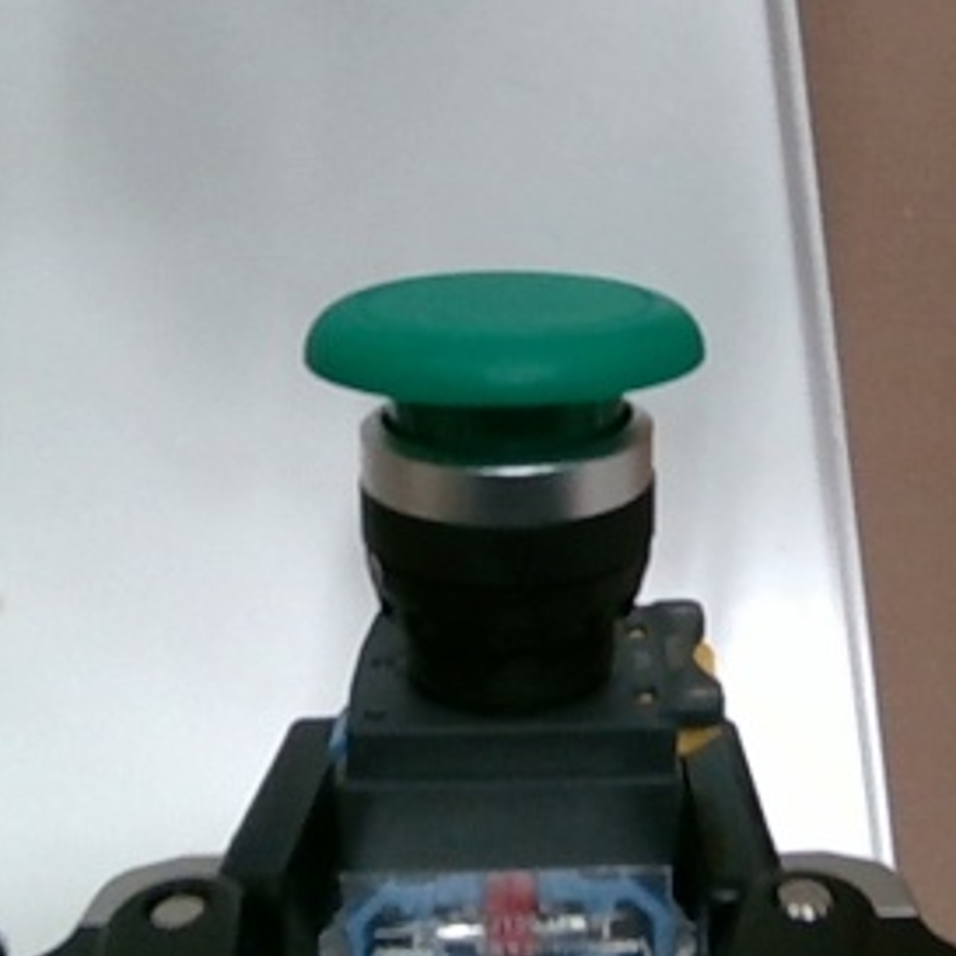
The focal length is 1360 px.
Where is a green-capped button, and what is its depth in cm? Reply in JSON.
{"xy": [442, 341], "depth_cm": 12.7}
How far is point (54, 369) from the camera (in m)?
0.214
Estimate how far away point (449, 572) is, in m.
0.128
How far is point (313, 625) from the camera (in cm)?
21.4
